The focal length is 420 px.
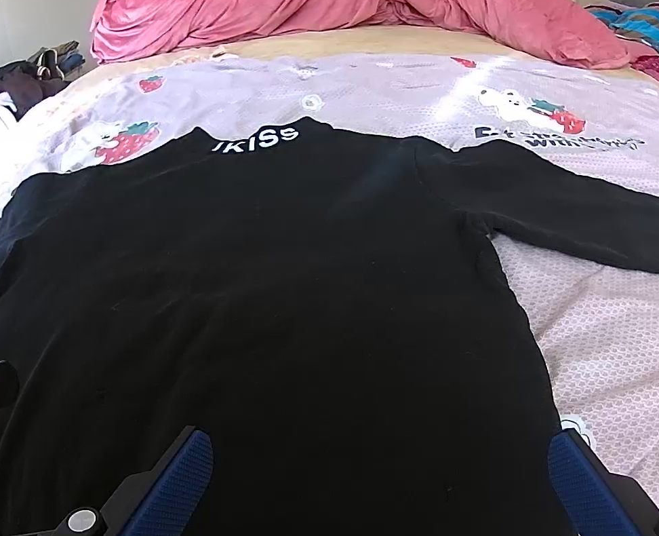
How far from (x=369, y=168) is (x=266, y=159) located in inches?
4.14

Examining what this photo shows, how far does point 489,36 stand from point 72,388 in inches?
51.12

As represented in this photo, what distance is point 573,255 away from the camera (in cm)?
26.7

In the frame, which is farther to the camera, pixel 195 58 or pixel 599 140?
pixel 195 58

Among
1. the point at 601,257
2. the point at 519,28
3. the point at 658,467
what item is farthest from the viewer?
the point at 519,28

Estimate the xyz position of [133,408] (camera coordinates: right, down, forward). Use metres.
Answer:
(-0.106, 0.070, 0.194)

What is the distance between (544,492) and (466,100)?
1.670 feet

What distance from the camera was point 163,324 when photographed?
0.777 feet

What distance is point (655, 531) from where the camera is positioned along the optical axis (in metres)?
0.049

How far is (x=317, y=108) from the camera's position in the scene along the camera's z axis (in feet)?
1.659

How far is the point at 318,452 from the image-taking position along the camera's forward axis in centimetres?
16.9

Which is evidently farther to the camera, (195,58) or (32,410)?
(195,58)

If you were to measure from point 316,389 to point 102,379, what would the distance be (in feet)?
0.419

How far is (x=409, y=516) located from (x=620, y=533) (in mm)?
103

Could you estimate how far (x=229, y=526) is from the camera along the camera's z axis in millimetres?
146

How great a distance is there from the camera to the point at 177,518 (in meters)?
0.086

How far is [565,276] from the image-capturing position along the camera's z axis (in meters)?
0.251

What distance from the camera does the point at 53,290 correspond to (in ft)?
0.898

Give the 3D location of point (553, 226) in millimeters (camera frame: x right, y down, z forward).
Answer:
(167, -35, 282)

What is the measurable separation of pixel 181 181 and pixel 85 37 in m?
2.579

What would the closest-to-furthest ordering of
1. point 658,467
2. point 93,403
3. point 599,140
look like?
point 658,467 < point 93,403 < point 599,140

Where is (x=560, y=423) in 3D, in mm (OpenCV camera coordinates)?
(107, 71, 162)
